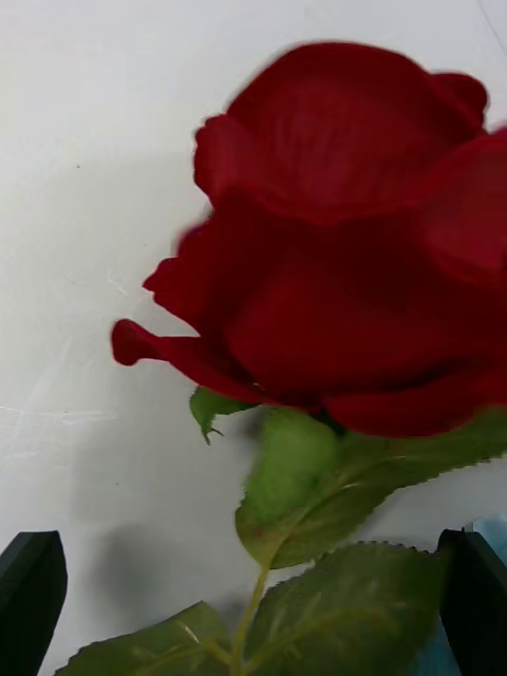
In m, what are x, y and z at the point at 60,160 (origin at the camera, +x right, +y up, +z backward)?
(-0.064, 0.060, -0.138)

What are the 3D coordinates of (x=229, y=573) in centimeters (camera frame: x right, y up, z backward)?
(-0.6, -6.8, -12.0)

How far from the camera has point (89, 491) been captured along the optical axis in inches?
4.86

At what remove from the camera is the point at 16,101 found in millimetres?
141

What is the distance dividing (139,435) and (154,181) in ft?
0.27

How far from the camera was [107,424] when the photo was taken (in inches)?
4.96

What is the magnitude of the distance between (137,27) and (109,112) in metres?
0.03

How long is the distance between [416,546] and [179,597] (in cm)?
7.1

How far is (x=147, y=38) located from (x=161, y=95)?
0.02 metres

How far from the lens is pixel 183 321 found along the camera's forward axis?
0.13 meters

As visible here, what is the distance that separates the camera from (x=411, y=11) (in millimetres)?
142

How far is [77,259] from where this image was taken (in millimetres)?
133

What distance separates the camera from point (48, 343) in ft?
0.43

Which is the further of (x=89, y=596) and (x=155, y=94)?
(x=155, y=94)

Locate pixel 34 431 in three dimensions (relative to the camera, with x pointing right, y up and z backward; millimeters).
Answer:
(-67, -29, -126)

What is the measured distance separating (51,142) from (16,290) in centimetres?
5.2

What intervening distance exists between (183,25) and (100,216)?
0.07 meters

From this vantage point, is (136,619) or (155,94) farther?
(155,94)

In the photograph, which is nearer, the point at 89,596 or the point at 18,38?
the point at 89,596

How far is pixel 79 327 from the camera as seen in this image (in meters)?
0.13

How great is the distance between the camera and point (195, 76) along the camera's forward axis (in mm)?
140
